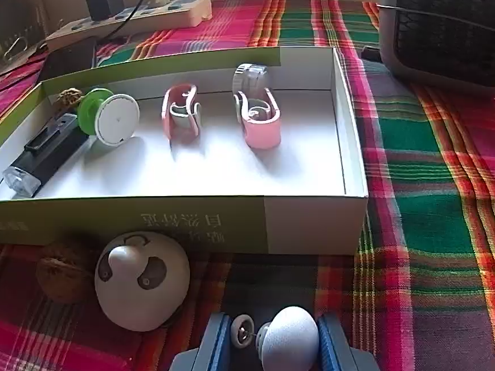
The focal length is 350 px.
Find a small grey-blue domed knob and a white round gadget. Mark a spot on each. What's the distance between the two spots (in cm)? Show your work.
Small grey-blue domed knob: pixel (290, 346), depth ≈ 10.4 cm
White round gadget: pixel (142, 283), depth ≈ 12.3 cm
Gap across the image ≈ 5.6 cm
Depth gap = 12.3 - 10.4 = 1.9 cm
Straight-line distance = √(gap across the image² + depth gap²) = √(5.6² + 1.9²) = 5.9 cm
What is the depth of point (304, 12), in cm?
39.0
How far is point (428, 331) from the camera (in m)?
0.123
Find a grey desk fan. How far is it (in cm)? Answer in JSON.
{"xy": [455, 18], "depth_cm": 18.7}
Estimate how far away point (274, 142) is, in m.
0.193
